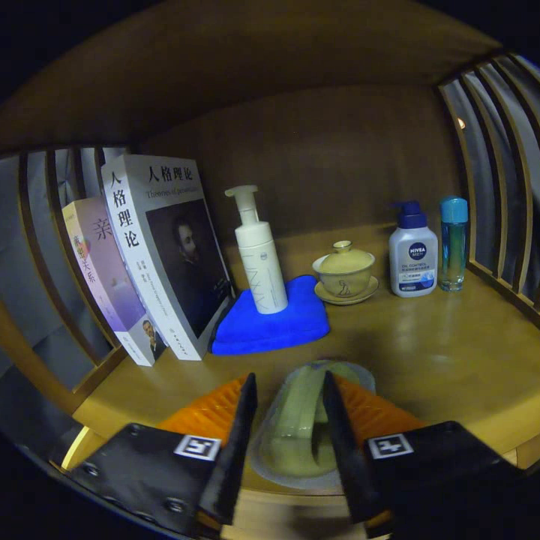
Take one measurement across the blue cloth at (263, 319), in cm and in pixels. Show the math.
Real size ≈ 13.0 cm
Edges: (216, 332), (323, 304)
Size in pixels = √((323 - 216)² + (332 - 304)²) = 111 px
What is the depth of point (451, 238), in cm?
25.9
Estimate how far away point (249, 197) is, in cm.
26.7
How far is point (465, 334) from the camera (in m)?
0.206
